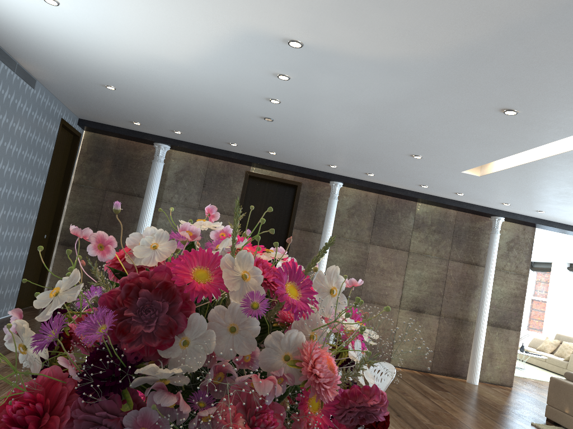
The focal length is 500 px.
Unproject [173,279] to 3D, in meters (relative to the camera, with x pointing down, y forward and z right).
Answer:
(0.07, 0.57, -0.13)

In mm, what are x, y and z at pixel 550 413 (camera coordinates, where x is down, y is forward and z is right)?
(2619, 6533, 3481)

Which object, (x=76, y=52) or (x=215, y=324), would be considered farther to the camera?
(x=76, y=52)

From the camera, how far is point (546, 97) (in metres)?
3.73

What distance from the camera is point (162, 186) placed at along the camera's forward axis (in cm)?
826

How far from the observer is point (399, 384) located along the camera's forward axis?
7188 mm

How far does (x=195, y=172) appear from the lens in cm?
835

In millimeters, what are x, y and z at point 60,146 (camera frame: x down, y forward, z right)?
(-1029, 7447, -3397)

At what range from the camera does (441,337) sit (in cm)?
869

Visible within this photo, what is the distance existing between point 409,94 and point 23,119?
4474 mm

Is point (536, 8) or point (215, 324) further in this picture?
point (536, 8)

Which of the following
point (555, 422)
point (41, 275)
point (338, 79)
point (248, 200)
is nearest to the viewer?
point (338, 79)

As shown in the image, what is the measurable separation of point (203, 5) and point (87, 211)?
5.61 metres

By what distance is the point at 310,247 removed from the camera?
8502mm

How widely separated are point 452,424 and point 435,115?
3.42 m

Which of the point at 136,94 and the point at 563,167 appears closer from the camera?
the point at 563,167

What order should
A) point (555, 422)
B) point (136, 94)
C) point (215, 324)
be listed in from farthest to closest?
point (555, 422), point (136, 94), point (215, 324)

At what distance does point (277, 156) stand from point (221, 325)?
7.16m

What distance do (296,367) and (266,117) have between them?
17.3 feet

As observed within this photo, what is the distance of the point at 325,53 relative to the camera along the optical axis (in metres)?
3.71

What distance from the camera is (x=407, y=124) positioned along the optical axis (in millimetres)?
4970

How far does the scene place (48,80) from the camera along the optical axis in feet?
19.4

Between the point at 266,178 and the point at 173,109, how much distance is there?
8.70ft
